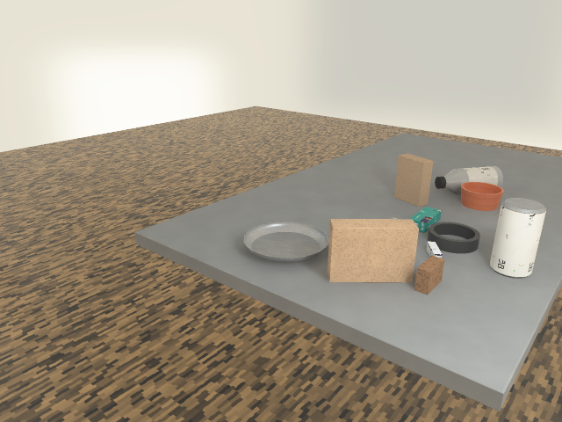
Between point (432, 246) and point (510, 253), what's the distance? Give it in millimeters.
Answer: 132
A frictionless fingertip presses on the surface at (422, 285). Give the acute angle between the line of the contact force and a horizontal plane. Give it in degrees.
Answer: 0
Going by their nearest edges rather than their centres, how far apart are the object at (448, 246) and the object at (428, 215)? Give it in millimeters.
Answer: 13
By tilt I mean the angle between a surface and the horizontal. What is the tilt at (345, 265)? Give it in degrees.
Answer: 90
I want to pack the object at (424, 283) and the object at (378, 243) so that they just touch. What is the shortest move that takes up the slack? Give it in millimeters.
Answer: 13
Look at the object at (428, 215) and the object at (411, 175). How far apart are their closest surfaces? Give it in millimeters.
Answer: 56
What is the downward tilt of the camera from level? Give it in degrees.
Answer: 22
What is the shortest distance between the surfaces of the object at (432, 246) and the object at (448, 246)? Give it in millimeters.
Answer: 8
